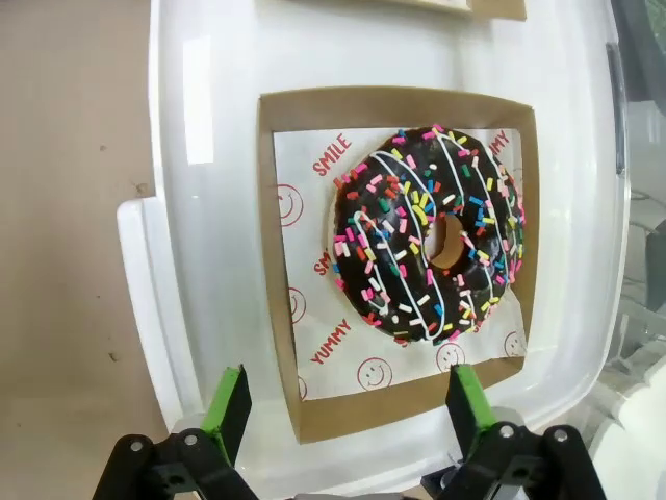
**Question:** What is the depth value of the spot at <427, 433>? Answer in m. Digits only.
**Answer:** 0.204

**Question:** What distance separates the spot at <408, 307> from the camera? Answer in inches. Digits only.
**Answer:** 5.6

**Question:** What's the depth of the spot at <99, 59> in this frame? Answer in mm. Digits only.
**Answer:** 125

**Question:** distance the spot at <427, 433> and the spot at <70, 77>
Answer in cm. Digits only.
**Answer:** 26.5

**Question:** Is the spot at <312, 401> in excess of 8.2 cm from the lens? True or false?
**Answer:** true

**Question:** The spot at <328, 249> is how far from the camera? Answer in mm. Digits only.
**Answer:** 154

